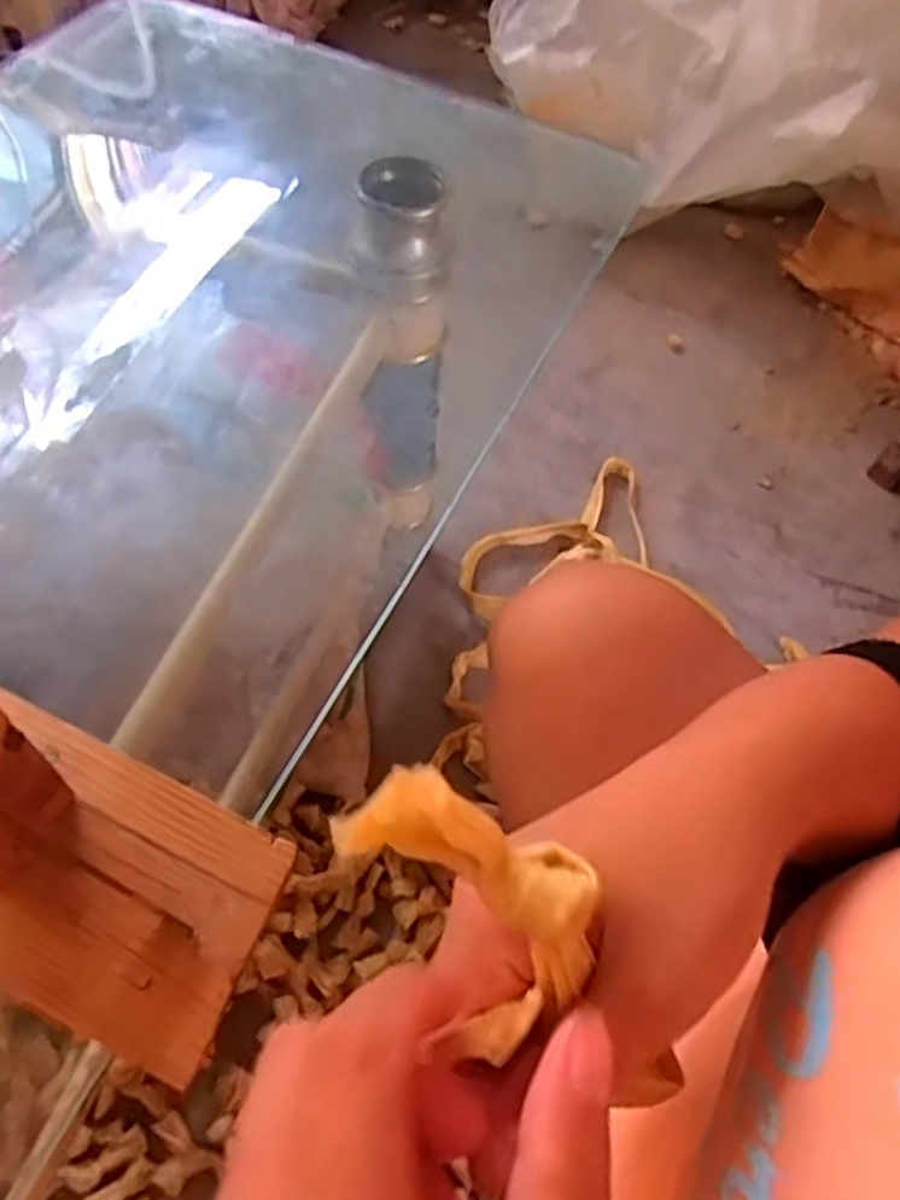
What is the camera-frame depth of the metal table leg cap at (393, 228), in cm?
66.0
